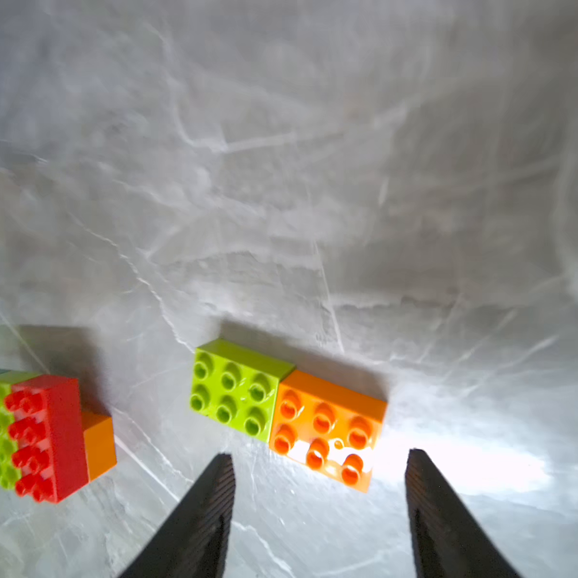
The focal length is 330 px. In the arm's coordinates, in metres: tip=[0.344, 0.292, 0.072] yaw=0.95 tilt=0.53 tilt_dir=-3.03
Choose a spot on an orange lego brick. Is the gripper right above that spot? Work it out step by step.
Orange lego brick: at (327, 426)
Where the gripper would land: (353, 403)
Offset right in the image ≈ -0.012 m
Offset up in the image ≈ -0.010 m
Image right, in the arm's axes = (cos(yaw), sin(yaw)) = (cos(0.95), sin(0.95)) = (0.582, 0.813)
Image up, in the arm's axes = (-sin(yaw), cos(yaw)) = (-0.813, 0.582)
Move = offset right · image right + offset up · image up = -0.012 · (0.582, 0.813) + (-0.010) · (-0.813, 0.582) = (0.001, -0.016) m
Goal = tip + move = (0.344, 0.292) + (0.001, -0.016) = (0.345, 0.276) m
Distance to move = √(0.001² + (-0.016)²) = 0.016 m
Lined up (within 0.02 m)? 0.016 < 0.02, so yes
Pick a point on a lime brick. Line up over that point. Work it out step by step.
Lime brick: at (237, 376)
Where the gripper would land: (353, 403)
Offset right in the image ≈ -0.056 m
Offset up in the image ≈ 0.006 m
Image right, in the arm's axes = (cos(yaw), sin(yaw)) = (cos(0.95), sin(0.95)) = (0.582, 0.813)
Image up, in the arm's axes = (-sin(yaw), cos(yaw)) = (-0.813, 0.582)
Move = offset right · image right + offset up · image up = -0.056 · (0.582, 0.813) + 0.006 · (-0.813, 0.582) = (-0.037, -0.042) m
Goal = tip + move = (0.344, 0.292) + (-0.037, -0.042) = (0.307, 0.250) m
Distance to move = √((-0.037)² + (-0.042)²) = 0.056 m
Lined up before moving (within 0.02 m)? 0.056 ≥ 0.02, so no
